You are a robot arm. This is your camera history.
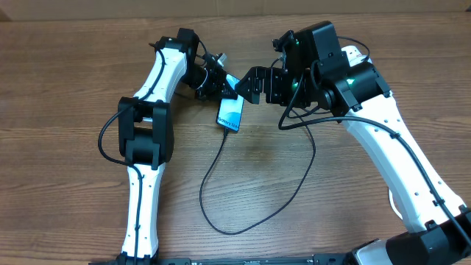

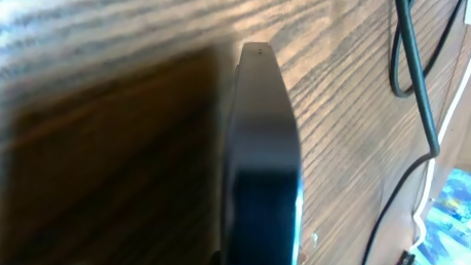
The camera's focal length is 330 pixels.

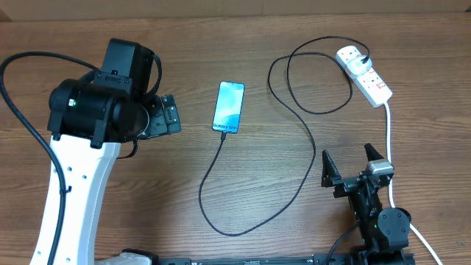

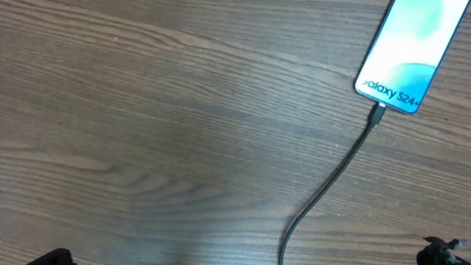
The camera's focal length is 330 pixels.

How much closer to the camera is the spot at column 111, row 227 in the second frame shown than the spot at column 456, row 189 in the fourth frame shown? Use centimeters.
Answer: 29.4
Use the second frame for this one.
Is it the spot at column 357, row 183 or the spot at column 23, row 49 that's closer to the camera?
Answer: spot at column 23, row 49
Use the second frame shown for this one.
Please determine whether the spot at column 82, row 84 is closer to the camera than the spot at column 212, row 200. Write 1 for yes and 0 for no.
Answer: 1
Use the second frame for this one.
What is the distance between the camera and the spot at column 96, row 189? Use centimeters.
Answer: 7.8
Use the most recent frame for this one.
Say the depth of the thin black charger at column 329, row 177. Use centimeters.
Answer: 37.8
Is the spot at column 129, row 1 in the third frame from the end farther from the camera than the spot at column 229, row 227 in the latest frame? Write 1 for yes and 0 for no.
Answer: 0
